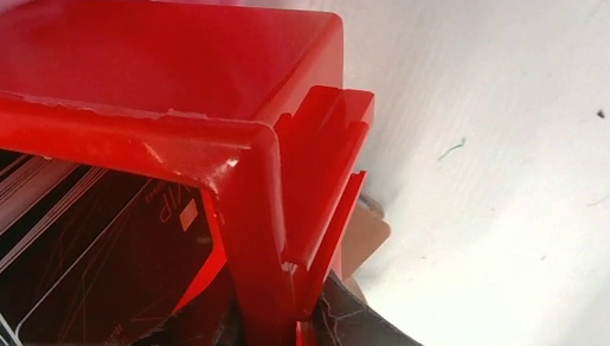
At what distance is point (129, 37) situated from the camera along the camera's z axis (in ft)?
0.477

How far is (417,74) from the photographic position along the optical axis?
0.807 ft

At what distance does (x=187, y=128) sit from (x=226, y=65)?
50 mm

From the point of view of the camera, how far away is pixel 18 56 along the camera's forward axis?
134 mm

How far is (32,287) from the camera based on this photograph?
118 millimetres

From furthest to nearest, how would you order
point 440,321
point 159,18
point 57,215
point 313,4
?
point 440,321 → point 313,4 → point 159,18 → point 57,215

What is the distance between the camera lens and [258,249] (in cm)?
9.2

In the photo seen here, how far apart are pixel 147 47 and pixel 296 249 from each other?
7.4 centimetres

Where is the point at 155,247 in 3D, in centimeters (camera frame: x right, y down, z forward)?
(-4.4, 2.2, 14.8)

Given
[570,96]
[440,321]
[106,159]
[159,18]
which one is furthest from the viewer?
[440,321]

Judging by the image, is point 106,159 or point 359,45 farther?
point 359,45

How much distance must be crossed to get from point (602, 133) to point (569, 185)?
0.033 metres

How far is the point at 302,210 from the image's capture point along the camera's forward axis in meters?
0.110

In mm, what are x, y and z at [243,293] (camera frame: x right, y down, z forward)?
(-12, 23, 97)

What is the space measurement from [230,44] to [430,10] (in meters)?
0.123

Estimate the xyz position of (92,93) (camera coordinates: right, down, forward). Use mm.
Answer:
(-47, -18, 112)

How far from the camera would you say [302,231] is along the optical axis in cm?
10.5

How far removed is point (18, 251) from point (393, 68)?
179mm

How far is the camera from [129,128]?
0.278 ft

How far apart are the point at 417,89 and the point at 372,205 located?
67mm

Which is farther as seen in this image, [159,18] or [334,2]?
[334,2]

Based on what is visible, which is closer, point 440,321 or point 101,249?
point 101,249

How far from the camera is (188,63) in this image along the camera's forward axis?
129mm
